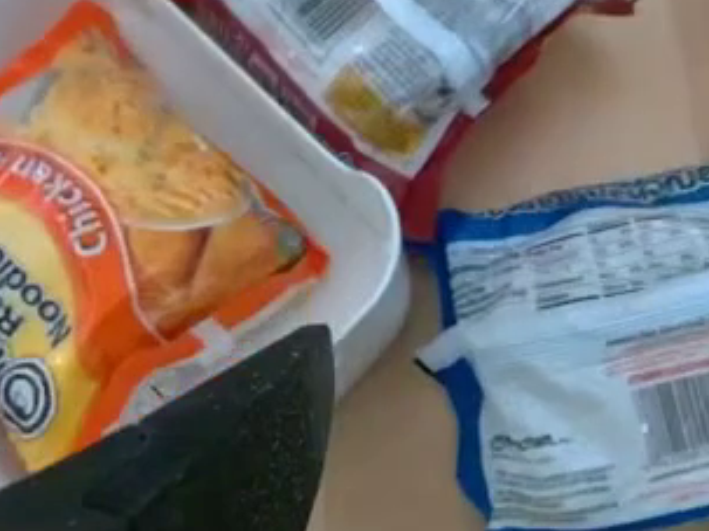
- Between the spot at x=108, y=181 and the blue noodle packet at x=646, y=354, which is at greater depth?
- the spot at x=108, y=181
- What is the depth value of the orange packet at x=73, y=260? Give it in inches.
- 9.5 in
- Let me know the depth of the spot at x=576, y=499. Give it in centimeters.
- 21.1 cm
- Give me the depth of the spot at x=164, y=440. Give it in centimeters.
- 7.8 cm
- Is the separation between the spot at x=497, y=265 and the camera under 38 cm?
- yes
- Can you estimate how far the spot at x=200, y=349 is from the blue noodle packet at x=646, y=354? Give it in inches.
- 5.4 in
